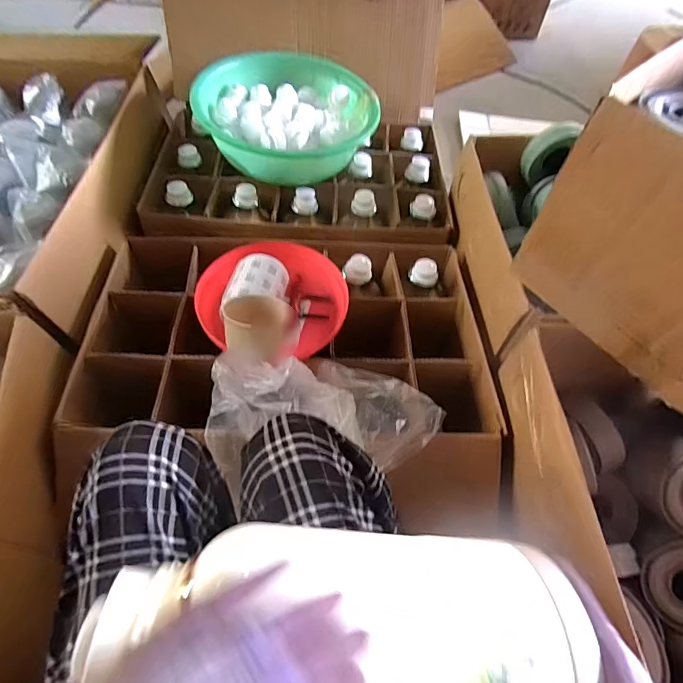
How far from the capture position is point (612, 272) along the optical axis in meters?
0.509

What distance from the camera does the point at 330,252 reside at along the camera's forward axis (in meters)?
0.812

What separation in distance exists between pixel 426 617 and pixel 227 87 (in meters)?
0.991

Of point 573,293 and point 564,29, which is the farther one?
point 564,29

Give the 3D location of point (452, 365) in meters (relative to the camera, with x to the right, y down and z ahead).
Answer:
(0.190, 0.040, 0.741)

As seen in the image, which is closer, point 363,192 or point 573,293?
point 573,293

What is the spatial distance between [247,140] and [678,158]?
2.343ft

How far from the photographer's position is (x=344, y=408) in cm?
57.7

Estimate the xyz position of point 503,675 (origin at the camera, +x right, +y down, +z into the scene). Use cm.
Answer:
(8.4, 17.4, 22.5)

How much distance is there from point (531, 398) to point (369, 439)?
22.3 cm

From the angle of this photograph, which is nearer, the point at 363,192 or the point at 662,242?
the point at 662,242

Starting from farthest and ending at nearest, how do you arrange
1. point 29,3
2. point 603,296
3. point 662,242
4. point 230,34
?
1. point 29,3
2. point 230,34
3. point 603,296
4. point 662,242

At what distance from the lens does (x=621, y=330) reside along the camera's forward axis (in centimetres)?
53.9

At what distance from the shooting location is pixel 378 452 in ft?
1.913

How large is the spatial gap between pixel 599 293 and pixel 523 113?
1406mm

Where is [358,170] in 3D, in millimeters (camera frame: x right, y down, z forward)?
(36, -373, 942)

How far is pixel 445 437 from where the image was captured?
2.024ft

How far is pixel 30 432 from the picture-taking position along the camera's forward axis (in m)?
0.541

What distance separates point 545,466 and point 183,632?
0.474m

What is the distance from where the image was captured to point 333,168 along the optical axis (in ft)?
2.914

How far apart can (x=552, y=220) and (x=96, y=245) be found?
0.704 m

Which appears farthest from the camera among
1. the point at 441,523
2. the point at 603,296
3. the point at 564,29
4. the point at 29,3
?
the point at 564,29

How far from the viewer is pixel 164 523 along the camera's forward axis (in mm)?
341
